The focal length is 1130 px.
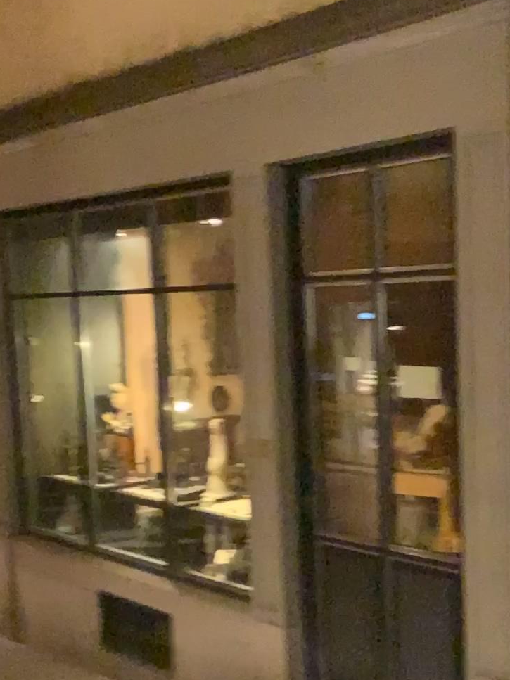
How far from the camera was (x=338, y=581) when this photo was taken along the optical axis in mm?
4725

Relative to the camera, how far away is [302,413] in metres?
4.83

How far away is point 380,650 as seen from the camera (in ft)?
14.9

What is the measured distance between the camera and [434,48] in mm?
4009

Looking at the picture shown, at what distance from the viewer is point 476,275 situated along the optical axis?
12.8 feet

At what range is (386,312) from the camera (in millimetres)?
4429

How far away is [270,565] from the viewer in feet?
16.1

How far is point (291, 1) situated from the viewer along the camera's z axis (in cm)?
464

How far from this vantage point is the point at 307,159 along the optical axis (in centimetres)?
461
